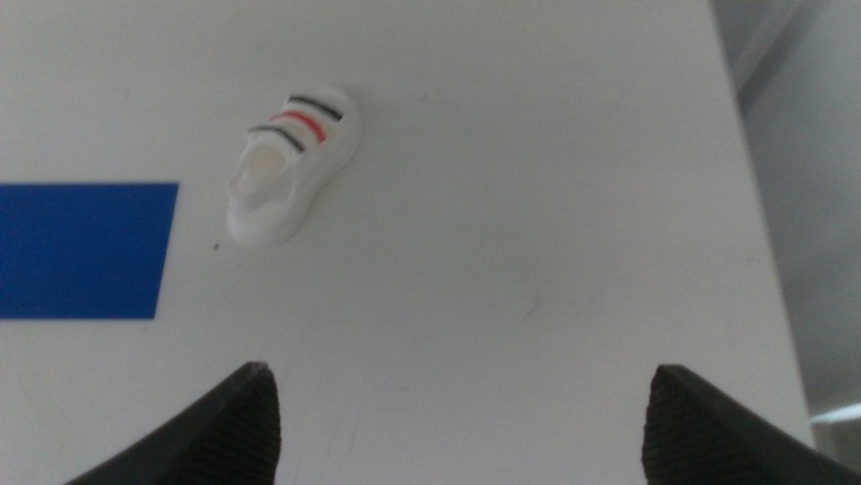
Actual length of the shoe, please. Measure in mm.
It's 140 millimeters long.
Width across the shoe, please. Measure in mm.
Somewhere near 62 millimeters.
I want to know how far the shoe is from the camera. Measure in mm.
It's about 418 millimeters away.
